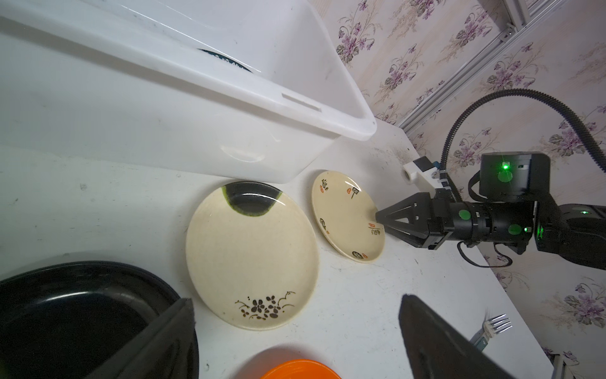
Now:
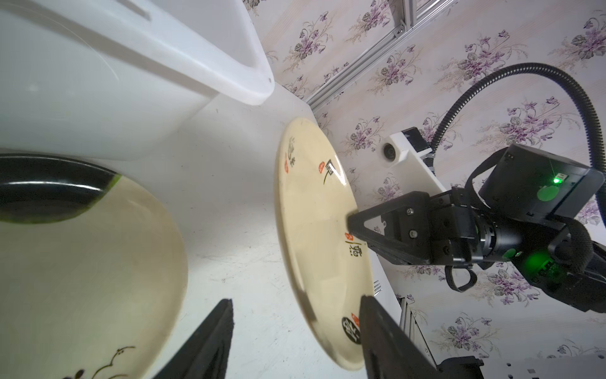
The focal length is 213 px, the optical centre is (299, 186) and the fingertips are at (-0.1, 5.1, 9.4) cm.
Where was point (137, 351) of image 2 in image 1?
[297, 295]
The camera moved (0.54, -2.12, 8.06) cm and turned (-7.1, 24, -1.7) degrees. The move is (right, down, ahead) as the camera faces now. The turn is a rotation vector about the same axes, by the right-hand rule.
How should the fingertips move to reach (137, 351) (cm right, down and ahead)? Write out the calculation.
Same point in image 1: (297, 295)
Lens distortion: small
With the camera's turn undone = (297, 295) rotated by (7.1, -24, 1.7) degrees = (201, 271)
Parallax in y = 271 - 351 = -80 px
Pixels from centre = 271 - 186 = 85 px
Depth = (focal length * move down - pixels from centre * move ahead) / parallax = (213 * (-2.12) - 85 * 8.06) / (-80) = (-451.56 - 685.1) / (-80) = -1136.66 / (-80) = 14.2 cm
Right of the camera ~ -10.8 cm
Down from the camera ~ 10.3 cm
From the fingertips = (right, down, depth) - fingertips = (-10.8, 10.3, 14.2) - (-0.1, 5.1, 9.4) = (-10.7, 5.2, 4.8) cm
Between the fingers? no
